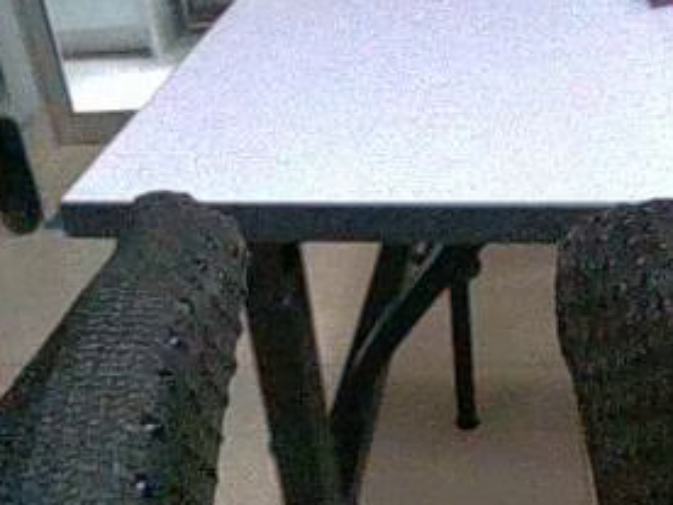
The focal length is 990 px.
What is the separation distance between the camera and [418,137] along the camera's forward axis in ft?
1.292

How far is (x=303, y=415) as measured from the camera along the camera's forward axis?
1.656 feet

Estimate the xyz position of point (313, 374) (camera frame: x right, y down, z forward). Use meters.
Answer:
(-0.012, 0.060, 0.498)

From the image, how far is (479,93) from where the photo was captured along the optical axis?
1.368 feet

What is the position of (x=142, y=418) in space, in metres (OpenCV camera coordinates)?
(-0.013, 0.011, 0.067)

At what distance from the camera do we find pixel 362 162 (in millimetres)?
382

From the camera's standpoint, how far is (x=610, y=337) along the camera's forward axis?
9.2cm

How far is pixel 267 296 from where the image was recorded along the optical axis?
45.5 centimetres

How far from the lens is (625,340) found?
3.49 inches

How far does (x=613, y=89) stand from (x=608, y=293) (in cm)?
32.7

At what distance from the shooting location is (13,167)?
5.341 feet

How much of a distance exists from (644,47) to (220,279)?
1.236 feet

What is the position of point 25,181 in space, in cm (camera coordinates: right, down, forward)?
(-52.5, -12.0, 165.4)

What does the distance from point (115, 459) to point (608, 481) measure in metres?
0.050

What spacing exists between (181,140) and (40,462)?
0.368 m

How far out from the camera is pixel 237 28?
1.731ft

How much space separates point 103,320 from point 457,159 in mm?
307

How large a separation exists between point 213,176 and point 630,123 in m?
0.163
